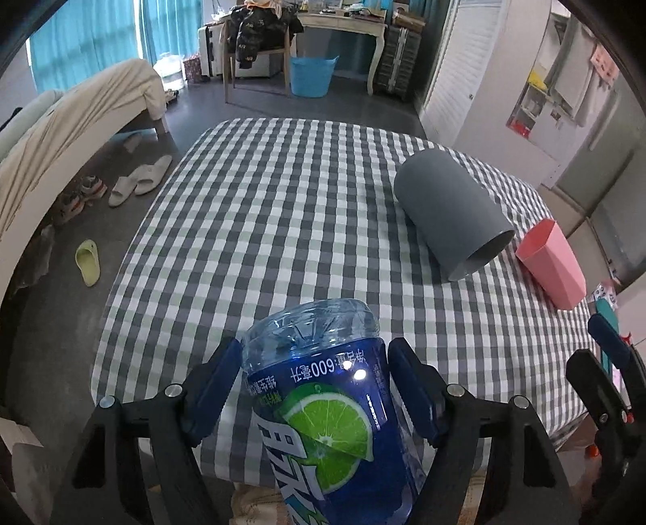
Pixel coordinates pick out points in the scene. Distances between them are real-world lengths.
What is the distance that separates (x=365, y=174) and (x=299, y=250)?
12.4cm

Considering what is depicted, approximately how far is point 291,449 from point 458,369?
0.455 ft

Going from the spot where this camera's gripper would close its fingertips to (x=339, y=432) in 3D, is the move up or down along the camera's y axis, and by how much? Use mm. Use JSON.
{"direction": "down", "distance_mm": 20}

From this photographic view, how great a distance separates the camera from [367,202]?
22.4cm

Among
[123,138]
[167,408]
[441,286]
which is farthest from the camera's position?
[123,138]

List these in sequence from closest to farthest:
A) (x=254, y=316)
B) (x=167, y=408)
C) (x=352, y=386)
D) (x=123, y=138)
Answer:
(x=167, y=408) < (x=352, y=386) < (x=254, y=316) < (x=123, y=138)

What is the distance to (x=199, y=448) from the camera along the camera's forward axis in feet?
0.376

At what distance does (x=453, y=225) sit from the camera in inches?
6.05

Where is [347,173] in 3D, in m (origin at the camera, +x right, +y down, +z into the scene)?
(0.035, -0.108, 0.243)

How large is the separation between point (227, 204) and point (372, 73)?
2.177m

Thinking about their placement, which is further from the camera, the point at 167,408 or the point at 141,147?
the point at 141,147

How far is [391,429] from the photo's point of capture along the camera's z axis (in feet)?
0.262

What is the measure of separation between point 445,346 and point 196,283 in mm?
191

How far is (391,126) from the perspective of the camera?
4.581ft

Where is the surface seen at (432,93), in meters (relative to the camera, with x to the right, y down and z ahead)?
(0.850, -1.315, 1.267)

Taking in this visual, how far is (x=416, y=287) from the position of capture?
184 mm

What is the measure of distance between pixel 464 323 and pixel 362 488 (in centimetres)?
15.3

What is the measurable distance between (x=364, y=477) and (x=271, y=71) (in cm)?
261.0

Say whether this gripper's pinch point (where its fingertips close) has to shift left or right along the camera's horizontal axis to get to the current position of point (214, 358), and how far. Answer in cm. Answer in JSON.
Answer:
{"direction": "left", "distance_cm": 4.0}

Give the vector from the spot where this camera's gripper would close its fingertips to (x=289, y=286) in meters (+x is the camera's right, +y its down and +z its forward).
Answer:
(-0.017, -0.028, 0.045)

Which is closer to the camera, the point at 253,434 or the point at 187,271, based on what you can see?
the point at 253,434

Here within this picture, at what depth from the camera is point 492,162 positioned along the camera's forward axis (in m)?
0.898

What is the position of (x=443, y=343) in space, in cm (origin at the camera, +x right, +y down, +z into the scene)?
(9.7, 4.9, 16.3)

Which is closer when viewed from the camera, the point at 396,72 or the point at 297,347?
the point at 297,347

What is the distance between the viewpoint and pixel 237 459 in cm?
11.4

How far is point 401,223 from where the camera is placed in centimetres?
21.6

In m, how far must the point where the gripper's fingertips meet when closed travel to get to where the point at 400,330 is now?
0.071
